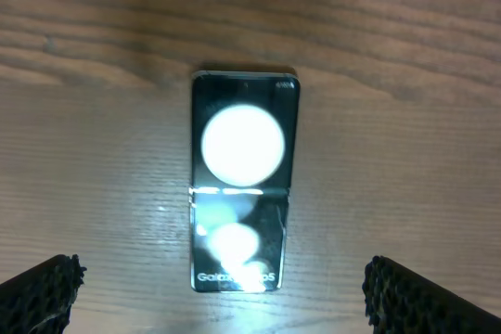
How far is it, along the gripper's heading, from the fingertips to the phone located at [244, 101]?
That'd be 4.8 in.

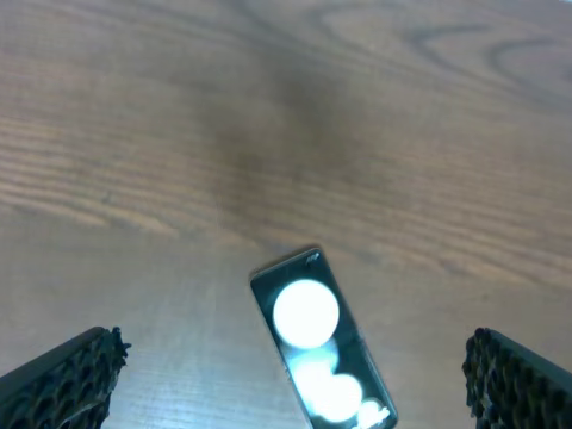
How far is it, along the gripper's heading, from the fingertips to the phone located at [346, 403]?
That'd be 5.8 in.

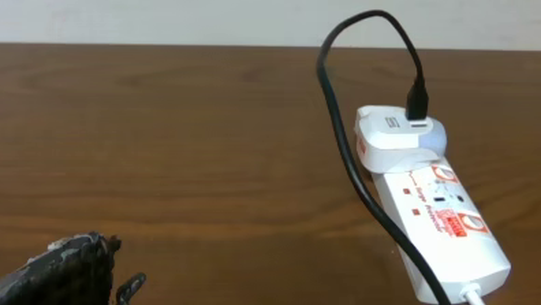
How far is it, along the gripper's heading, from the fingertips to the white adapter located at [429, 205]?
That'd be 7.8 in.

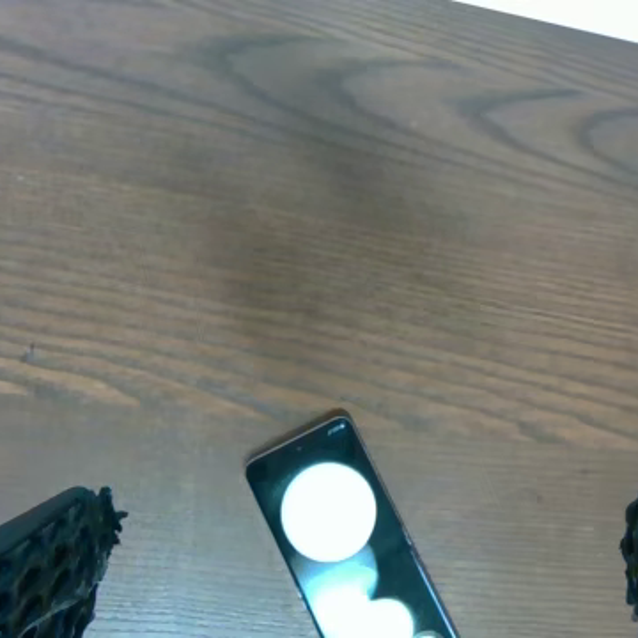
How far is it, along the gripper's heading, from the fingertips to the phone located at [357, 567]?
That'd be 6.5 in.

